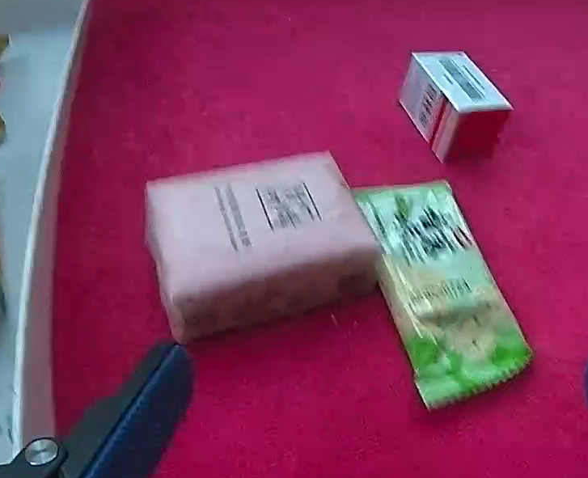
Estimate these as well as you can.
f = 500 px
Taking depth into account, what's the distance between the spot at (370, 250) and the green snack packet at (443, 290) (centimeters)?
3.2 cm.
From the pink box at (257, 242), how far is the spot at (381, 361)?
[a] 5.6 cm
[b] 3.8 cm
[a] 5.6 cm
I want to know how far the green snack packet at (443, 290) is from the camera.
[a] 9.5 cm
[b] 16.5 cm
[b] 16.5 cm
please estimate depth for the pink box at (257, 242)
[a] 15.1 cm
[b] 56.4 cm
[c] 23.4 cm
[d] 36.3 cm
[a] 15.1 cm
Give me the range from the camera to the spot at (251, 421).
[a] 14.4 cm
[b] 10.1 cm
[a] 14.4 cm
